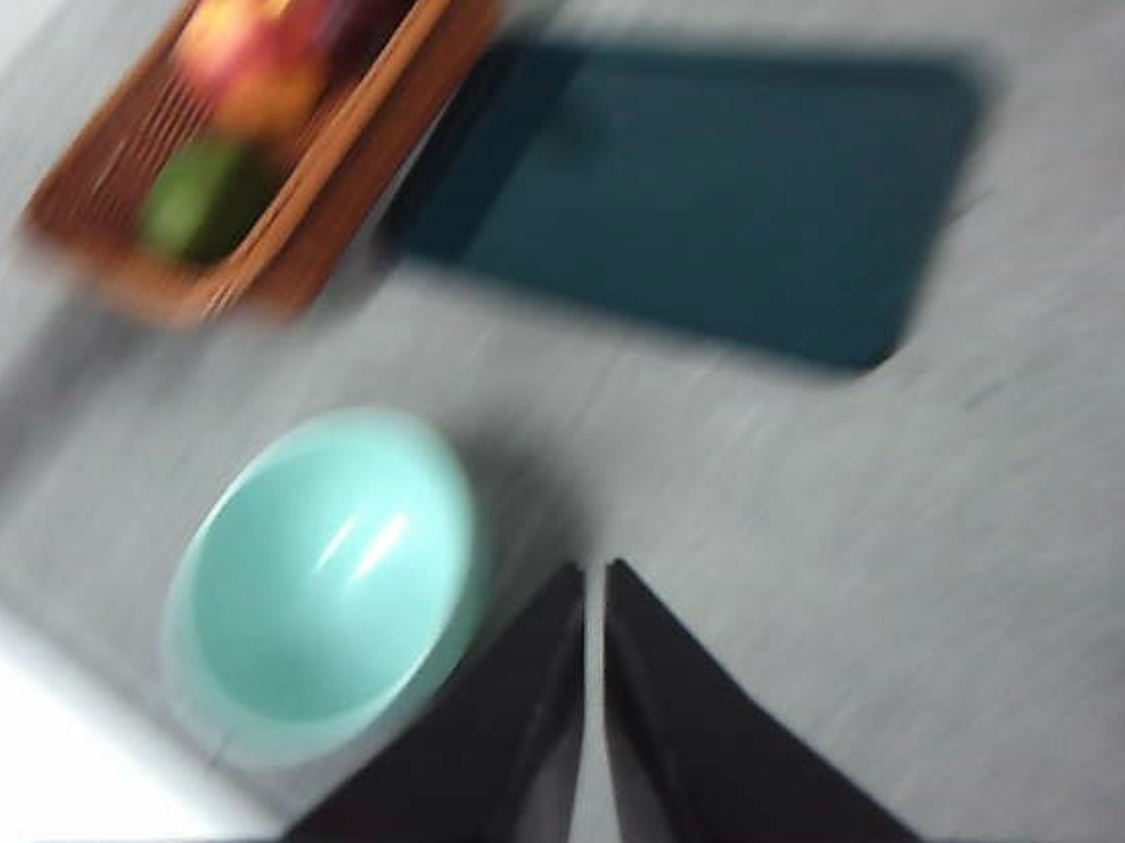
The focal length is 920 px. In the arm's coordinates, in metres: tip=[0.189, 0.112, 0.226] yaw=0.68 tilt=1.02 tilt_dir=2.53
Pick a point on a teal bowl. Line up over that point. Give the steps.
Teal bowl: at (325, 599)
Spot straight below the gripper: (860, 818)
Offset right in the picture ≈ -0.199 m
Offset up in the picture ≈ 0.089 m
Picture right, in the arm's axes = (cos(yaw), sin(yaw)) = (cos(0.68), sin(0.68)) = (0.778, 0.629)
Picture up, in the arm's axes = (-sin(yaw), cos(yaw)) = (-0.629, 0.778)
Move = offset right × picture right + offset up × picture up = -0.199 × (0.778, 0.629) + 0.089 × (-0.629, 0.778) = (-0.211, -0.056) m
Target = tip + move = (0.189, 0.112) + (-0.211, -0.056) = (-0.022, 0.056) m
Distance to move = √((-0.211)² + (-0.056)²) = 0.218 m
Lined up before moving (within 0.02 m)? 0.218 ≥ 0.02, so no
